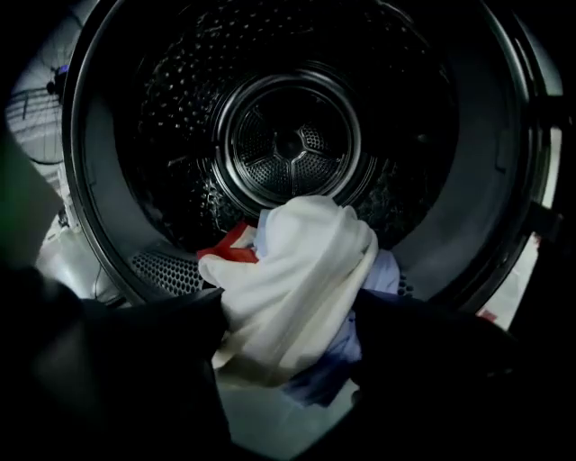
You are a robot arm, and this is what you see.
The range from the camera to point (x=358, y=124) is 13.5 inches.
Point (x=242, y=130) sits 16.1 inches from the camera.
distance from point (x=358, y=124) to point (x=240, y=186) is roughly 17.4 inches
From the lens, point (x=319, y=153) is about 17.3 inches away.
